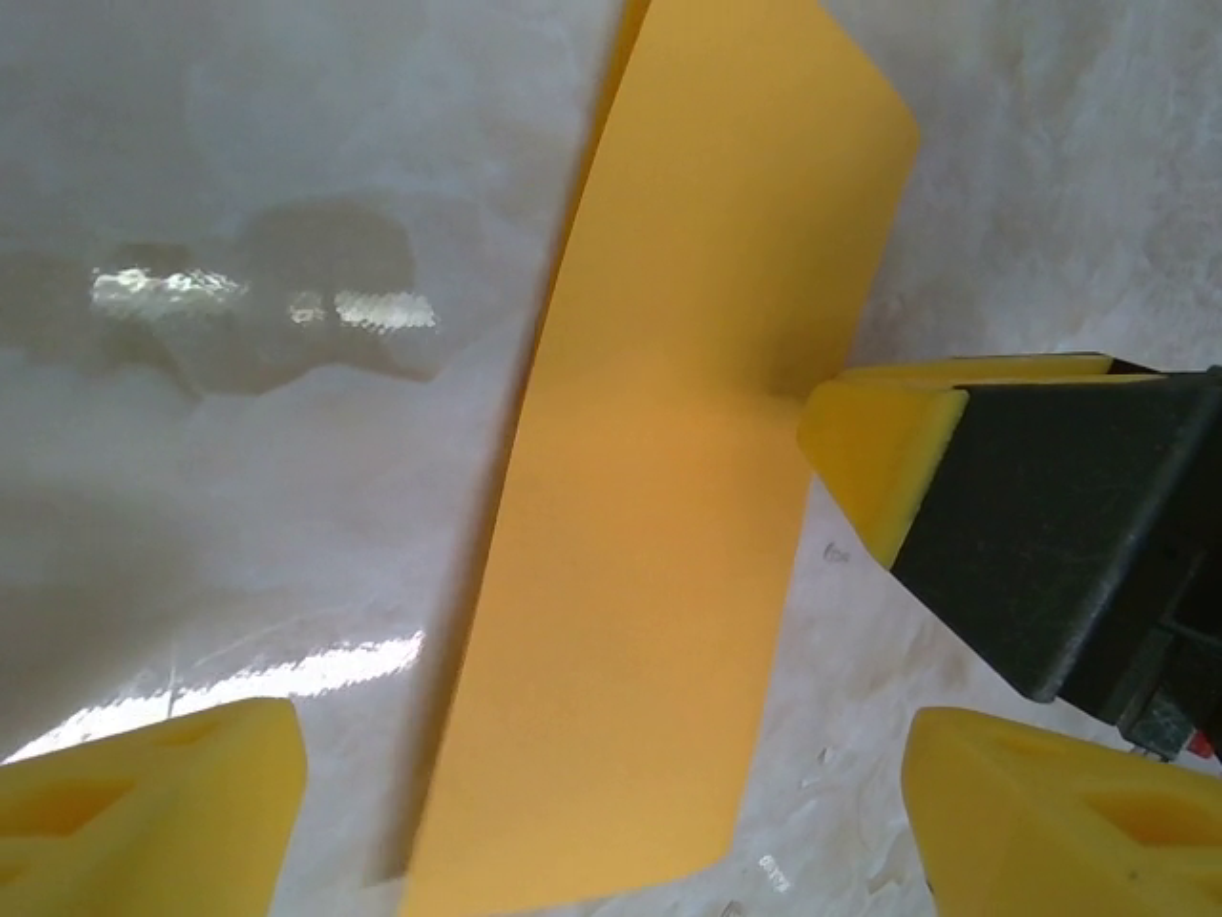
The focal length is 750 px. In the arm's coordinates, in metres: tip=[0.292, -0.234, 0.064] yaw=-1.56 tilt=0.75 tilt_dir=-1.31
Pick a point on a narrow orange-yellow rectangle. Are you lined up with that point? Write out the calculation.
Narrow orange-yellow rectangle: pixel (669, 478)
Spot straight below the gripper: (409, 602)
Offset right in the picture ≈ 0.061 m
Offset up in the picture ≈ 0.010 m
Picture right, in the arm's axes = (cos(yaw), sin(yaw)) = (cos(-1.56), sin(-1.56)) = (0.011, -1.000)
Picture up, in the arm's axes = (-sin(yaw), cos(yaw)) = (1.000, 0.011)
Move = offset right × picture right + offset up × picture up = 0.061 × (0.011, -1.000) + 0.010 × (1.000, 0.011) = (0.011, -0.061) m
New position = tip + move = (0.292, -0.234) + (0.011, -0.061) = (0.303, -0.295) m
Length of the move = √(0.011² + (-0.061)²) = 0.062 m
Lined up (within 0.02 m)? 0.062 ≥ 0.02, so no
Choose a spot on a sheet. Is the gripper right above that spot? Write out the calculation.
Sheet: pixel (611, 831)
Spot straight below the gripper: (409, 602)
Offset right in the picture ≈ 0.046 m
Offset up in the picture ≈ -0.075 m
Picture right, in the arm's axes = (cos(yaw), sin(yaw)) = (cos(-1.56), sin(-1.56)) = (0.011, -1.000)
Picture up, in the arm's axes = (-sin(yaw), cos(yaw)) = (1.000, 0.011)
Move = offset right × picture right + offset up × picture up = 0.046 × (0.011, -1.000) + (-0.075) × (1.000, 0.011) = (-0.074, -0.047) m
New position = tip + move = (0.292, -0.234) + (-0.074, -0.047) = (0.218, -0.281) m
Length of the move = √((-0.074)² + (-0.047)²) = 0.088 m
Lined up (within 0.02 m)? 0.088 ≥ 0.02, so no
